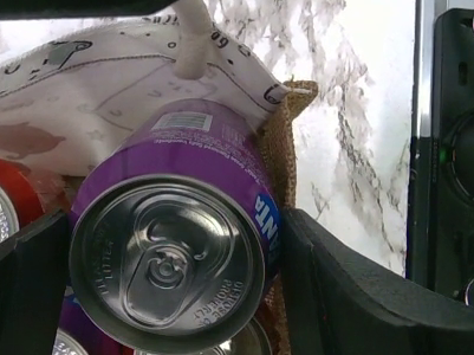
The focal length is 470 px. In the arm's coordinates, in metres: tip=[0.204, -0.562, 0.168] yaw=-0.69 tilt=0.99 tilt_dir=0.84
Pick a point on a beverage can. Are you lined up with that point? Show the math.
Beverage can: pixel (170, 252)
Spot straight below the gripper: (175, 220)
Gap right in the picture ≈ -0.002 m
Gap up in the picture ≈ -0.008 m
Picture right, in the arm's axes = (cos(yaw), sin(yaw)) = (cos(-0.69), sin(-0.69)) = (0.771, -0.637)
Picture up, in the arm's axes = (-sin(yaw), cos(yaw)) = (0.637, 0.771)
Move = gap right * picture right + gap up * picture up = -0.002 * (0.771, -0.637) + (-0.008) * (0.637, 0.771) = (-0.007, -0.005) m
Target = tip + move = (0.204, -0.562) + (-0.007, -0.005) = (0.197, -0.567) m
Length of the move = sqrt((-0.007)^2 + (-0.005)^2) = 0.009 m
Lined up (within 0.02 m)? 0.009 < 0.02, so yes
